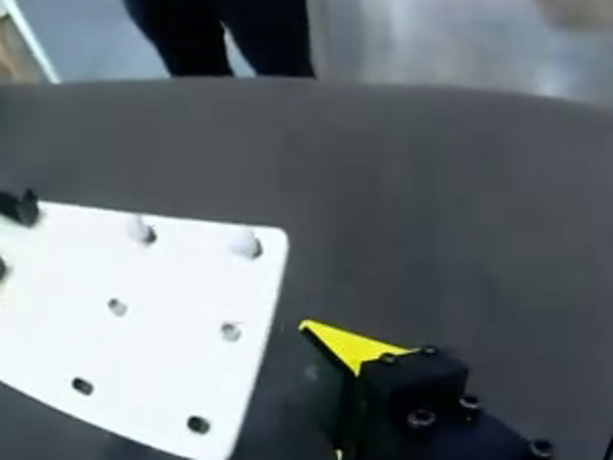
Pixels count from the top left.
* **the surface at (x=11, y=215) or the surface at (x=496, y=29) in front:** The surface at (x=11, y=215)
* **the surface at (x=514, y=288) depth from viewpoint:** 0.264 meters
* **the surface at (x=37, y=159) to the surface at (x=472, y=183) dist:** 0.404 meters
